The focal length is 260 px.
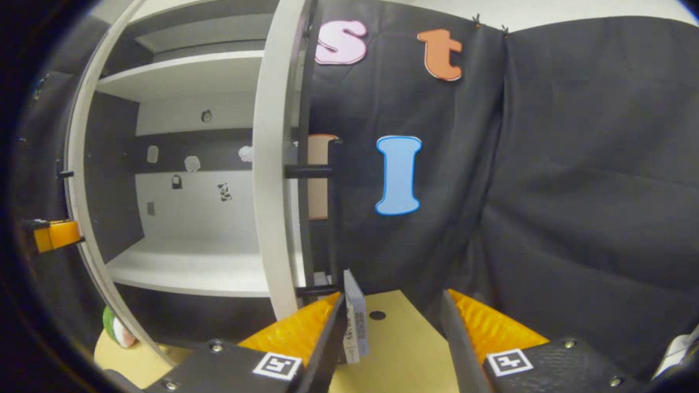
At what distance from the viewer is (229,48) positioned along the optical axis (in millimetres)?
445

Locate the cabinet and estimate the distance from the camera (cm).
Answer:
(187, 271), 48.5 cm

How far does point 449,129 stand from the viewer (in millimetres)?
772

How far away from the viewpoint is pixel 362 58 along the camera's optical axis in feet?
2.381

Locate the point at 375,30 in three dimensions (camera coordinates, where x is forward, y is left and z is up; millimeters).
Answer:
(711, -62, 672)

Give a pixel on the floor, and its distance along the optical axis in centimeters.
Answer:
(390, 380), 48.6 centimeters

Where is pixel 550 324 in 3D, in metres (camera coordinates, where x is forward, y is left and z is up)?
(0.519, -0.635, -0.499)

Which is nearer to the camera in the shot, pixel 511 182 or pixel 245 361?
pixel 245 361

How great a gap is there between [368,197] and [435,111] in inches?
15.89

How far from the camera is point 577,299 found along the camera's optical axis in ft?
1.481

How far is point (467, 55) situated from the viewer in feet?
2.372

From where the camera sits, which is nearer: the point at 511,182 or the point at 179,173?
the point at 179,173

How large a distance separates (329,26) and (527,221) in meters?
1.027

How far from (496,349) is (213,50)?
27.57 inches

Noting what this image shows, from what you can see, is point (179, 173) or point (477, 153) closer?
point (179, 173)

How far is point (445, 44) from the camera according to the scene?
2.365 feet

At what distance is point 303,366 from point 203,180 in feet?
1.810

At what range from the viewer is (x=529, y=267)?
63.4 centimetres

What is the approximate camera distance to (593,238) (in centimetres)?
43.0
